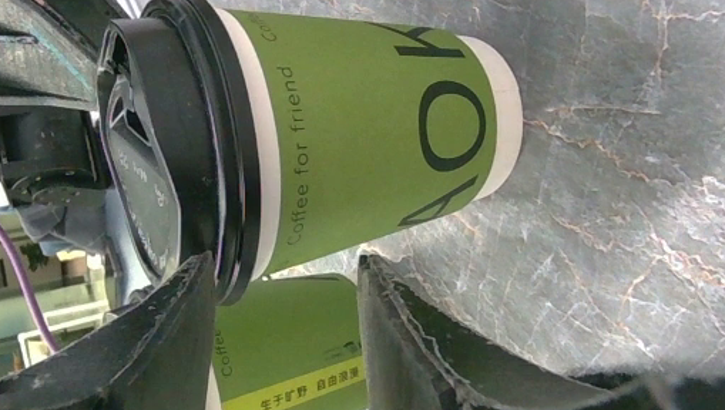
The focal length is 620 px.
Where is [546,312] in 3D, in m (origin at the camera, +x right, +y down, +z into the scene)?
(0.060, 0.036, 0.213)

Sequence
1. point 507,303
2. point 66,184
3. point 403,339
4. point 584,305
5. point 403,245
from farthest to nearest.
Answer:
point 66,184 → point 403,245 → point 507,303 → point 584,305 → point 403,339

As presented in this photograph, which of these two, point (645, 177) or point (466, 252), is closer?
point (645, 177)

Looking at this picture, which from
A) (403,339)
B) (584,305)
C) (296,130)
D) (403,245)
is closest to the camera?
(403,339)

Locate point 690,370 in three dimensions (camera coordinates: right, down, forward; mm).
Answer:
(86, 44, 174)

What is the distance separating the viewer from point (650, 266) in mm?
179

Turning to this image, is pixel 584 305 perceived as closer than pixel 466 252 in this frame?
Yes

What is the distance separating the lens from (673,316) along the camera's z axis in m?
0.18

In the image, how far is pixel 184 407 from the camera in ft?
0.31

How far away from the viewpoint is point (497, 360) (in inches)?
3.36

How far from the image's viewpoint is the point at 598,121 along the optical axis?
0.608 ft

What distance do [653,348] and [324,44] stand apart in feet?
0.41

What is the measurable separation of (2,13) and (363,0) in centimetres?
14.8

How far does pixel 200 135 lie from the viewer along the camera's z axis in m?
0.14

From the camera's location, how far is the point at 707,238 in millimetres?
165

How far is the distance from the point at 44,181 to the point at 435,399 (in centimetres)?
45.0

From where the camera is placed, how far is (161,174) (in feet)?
0.46

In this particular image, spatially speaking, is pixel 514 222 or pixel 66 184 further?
pixel 66 184

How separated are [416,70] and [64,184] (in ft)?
1.20

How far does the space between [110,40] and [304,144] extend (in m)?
0.06

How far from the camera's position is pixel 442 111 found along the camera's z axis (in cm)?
17.9

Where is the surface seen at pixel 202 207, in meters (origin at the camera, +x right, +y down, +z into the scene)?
(-0.037, 0.001, 0.139)

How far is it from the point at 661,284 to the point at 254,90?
12.2cm
